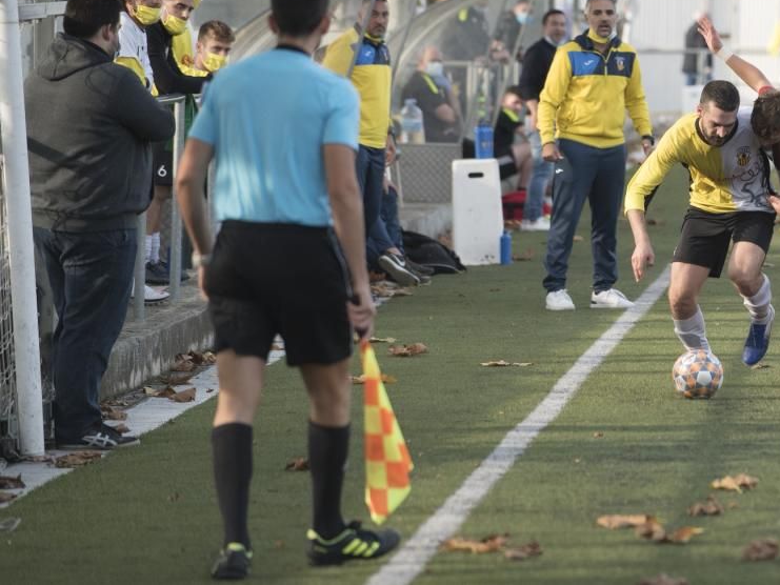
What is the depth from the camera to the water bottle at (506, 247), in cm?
2790.4
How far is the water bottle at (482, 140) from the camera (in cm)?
3291.7
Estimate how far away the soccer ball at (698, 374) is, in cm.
1623.8
